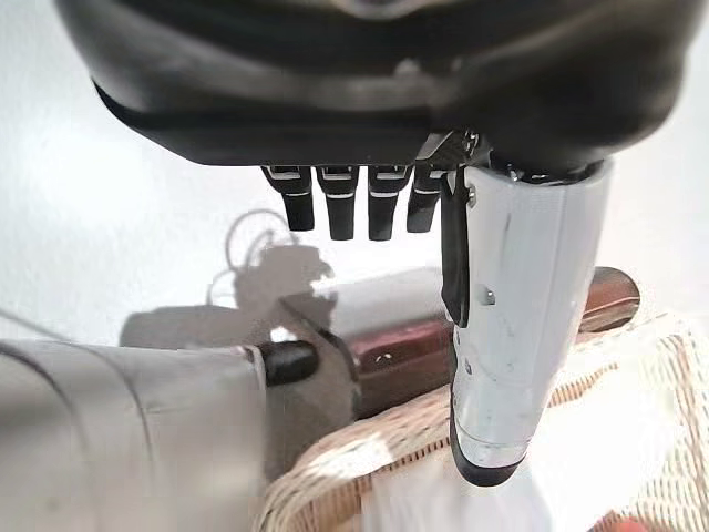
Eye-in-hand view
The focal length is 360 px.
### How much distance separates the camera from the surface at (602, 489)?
Roughly 18.6 centimeters.

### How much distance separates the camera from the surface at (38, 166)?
Roughly 34.8 centimeters.

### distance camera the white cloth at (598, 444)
Roughly 18.7 centimeters.

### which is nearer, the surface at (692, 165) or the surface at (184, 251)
The surface at (184, 251).

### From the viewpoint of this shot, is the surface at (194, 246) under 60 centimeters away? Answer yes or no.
Yes.

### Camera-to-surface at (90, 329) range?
Roughly 34.1 centimeters.

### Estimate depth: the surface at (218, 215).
Roughly 38.2 centimeters.

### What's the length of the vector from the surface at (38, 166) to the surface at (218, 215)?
Roughly 17.2 centimeters.

